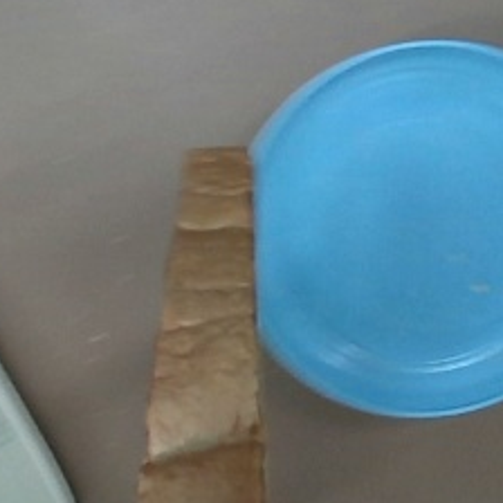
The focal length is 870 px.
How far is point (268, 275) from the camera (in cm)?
46.3
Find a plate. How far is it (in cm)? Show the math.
Position in the image: (441, 196)
Endpoints: (434, 40), (449, 413)
Apparent size = sqrt((449 - 434)^2 + (413 - 40)^2) = 373 px
True size: about 19.8 cm
Distance = focal length * true size / apparent size = 870 * 19.8 / 373 = 46.2 cm
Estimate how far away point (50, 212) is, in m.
0.471
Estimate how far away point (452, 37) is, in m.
0.443
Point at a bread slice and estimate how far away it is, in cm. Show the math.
Position in the image: (200, 477)
Endpoints: (147, 460), (263, 460)
Apparent size = 263 - 147 = 116 px
True size: about 1.8 cm
Distance = focal length * true size / apparent size = 870 * 1.8 / 116 = 13.5 cm
